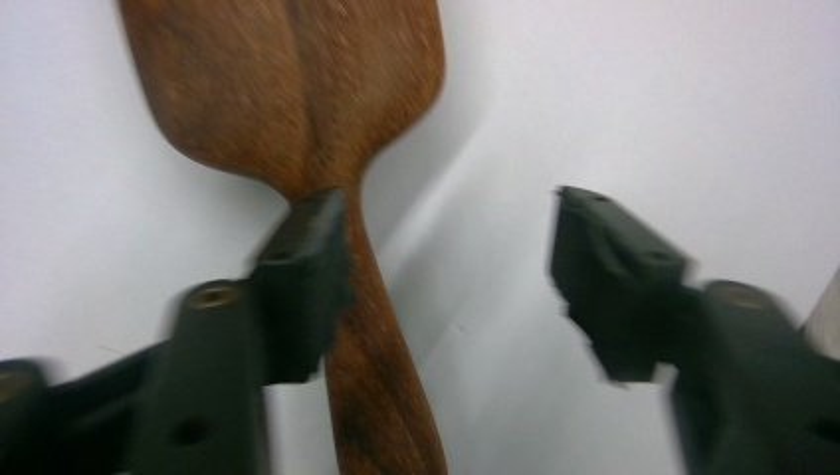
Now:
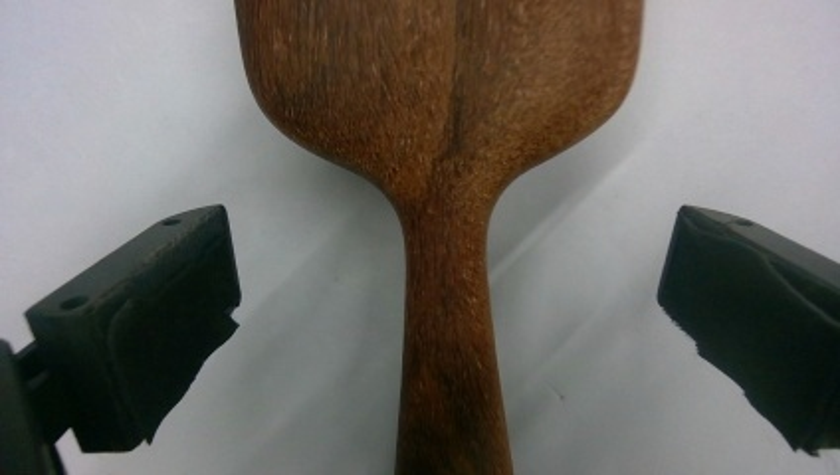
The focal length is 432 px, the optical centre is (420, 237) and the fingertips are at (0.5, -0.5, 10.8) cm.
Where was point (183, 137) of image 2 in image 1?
[114, 180]
